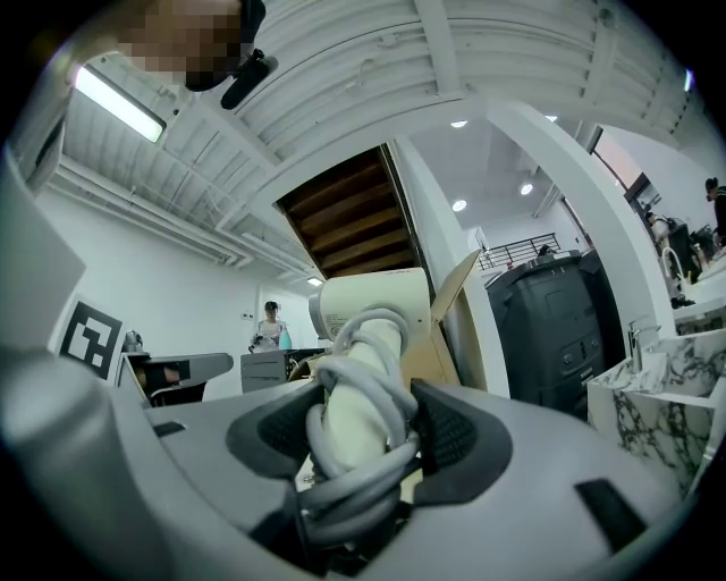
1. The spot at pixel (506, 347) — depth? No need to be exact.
0.7m
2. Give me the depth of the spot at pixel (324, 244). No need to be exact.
2.1m
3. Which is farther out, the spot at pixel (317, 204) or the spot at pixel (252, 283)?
the spot at pixel (252, 283)
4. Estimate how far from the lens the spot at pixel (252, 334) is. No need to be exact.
2.4m
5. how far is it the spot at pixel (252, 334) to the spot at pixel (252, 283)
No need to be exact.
0.9m
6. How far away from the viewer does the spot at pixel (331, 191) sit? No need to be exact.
1.6m
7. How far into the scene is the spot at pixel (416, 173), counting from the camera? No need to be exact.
1.0m
